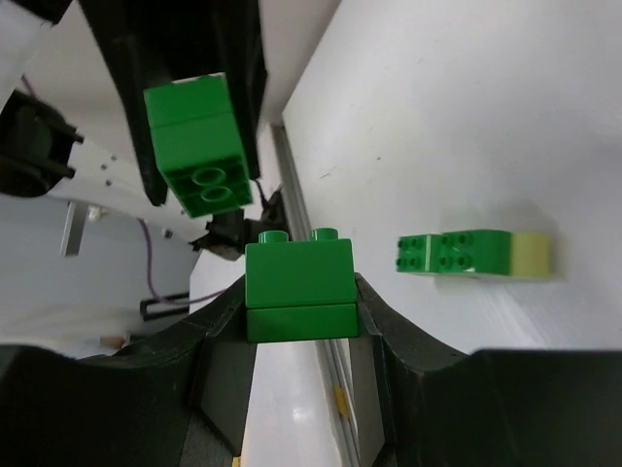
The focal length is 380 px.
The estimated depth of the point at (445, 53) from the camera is 40.3 centimeters.
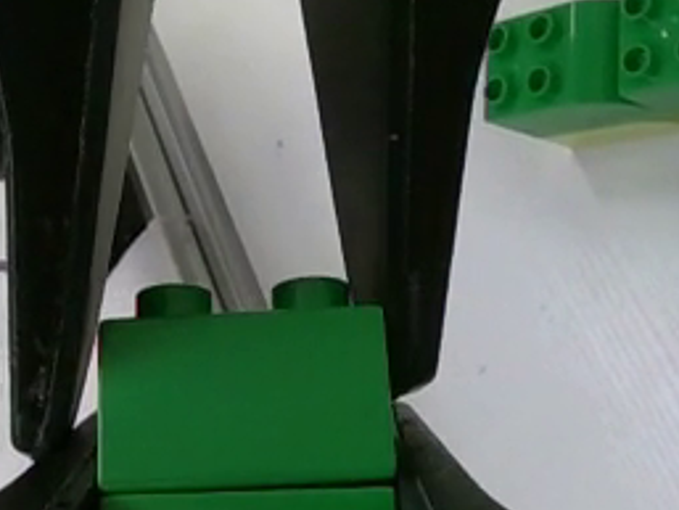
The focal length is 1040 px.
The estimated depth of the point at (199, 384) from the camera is 11.0 centimeters.
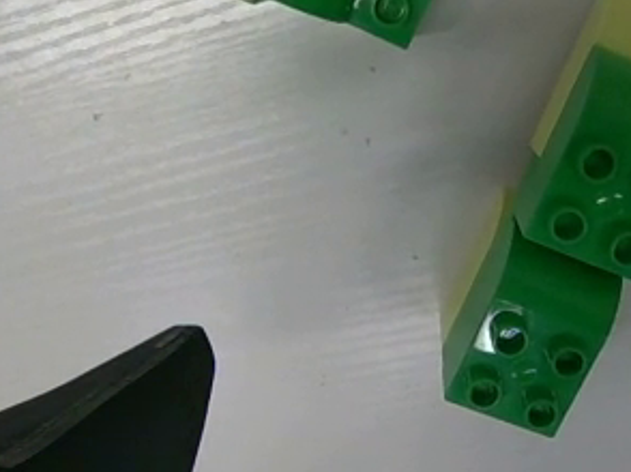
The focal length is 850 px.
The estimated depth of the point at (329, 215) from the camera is 25.1 centimeters.
